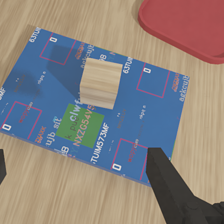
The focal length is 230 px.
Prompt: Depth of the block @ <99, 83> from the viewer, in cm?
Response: about 26.1 cm

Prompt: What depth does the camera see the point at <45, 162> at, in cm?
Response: about 28.6 cm

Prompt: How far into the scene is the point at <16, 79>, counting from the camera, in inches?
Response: about 11.9 in

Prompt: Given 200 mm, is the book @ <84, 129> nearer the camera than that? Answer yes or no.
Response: no

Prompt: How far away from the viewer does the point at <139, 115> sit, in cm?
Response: about 30.3 cm

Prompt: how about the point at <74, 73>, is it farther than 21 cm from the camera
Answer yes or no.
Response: yes

